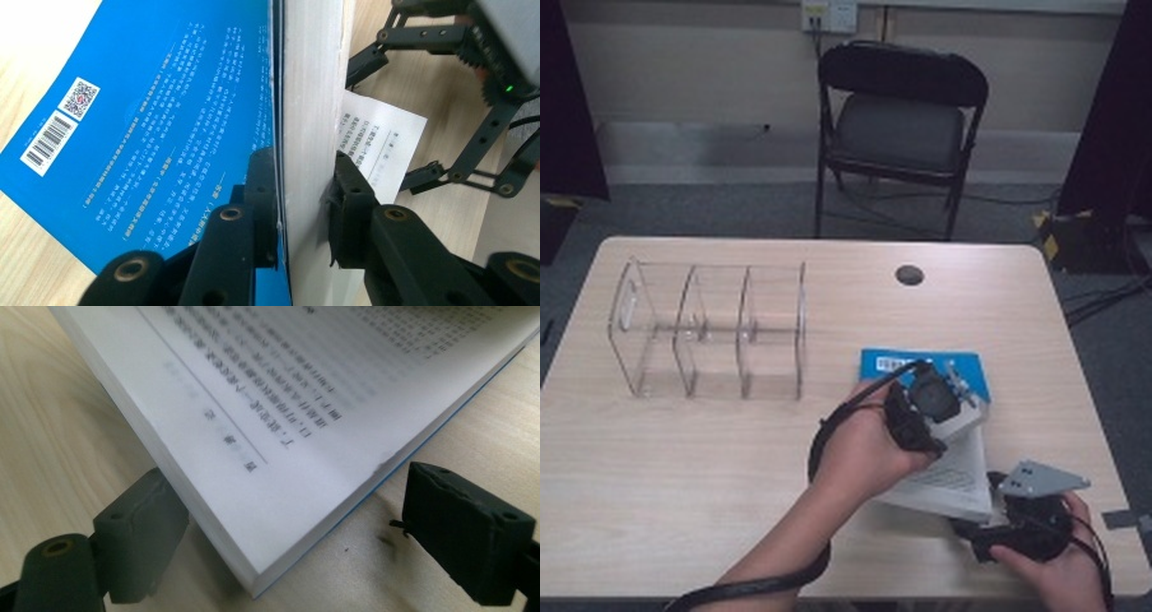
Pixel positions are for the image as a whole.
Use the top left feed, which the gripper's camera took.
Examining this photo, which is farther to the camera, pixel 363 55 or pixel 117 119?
pixel 117 119

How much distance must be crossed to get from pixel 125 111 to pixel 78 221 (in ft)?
0.30

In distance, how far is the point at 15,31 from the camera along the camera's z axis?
0.24 m

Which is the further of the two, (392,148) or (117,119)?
(117,119)

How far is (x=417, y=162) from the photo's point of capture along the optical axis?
0.21 metres

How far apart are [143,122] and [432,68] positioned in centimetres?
24.3

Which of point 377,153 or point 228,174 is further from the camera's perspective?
point 228,174

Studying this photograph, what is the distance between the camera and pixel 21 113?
0.738ft

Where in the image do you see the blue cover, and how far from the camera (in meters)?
(158,127), 0.219 meters

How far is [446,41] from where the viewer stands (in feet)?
0.53

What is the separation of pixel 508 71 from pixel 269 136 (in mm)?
147

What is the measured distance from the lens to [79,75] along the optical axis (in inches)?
8.93

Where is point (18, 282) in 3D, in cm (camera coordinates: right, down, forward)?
(-18.2, 9.4, 19.9)

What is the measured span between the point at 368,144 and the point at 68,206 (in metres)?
0.22

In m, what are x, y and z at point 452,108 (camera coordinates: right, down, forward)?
(0.150, -0.036, 0.223)

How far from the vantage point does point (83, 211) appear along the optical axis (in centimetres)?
20.6

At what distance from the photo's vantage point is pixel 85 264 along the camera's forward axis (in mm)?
199

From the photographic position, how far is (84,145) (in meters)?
0.22
